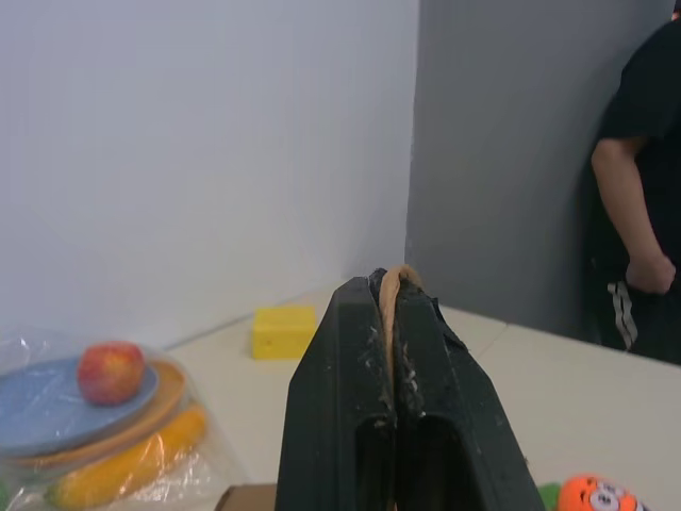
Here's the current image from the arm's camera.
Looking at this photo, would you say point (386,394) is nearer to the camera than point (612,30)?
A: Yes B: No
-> A: Yes
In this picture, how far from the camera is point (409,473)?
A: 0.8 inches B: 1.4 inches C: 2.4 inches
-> C: 2.4 inches
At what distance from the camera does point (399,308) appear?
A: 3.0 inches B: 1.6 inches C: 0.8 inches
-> A: 3.0 inches
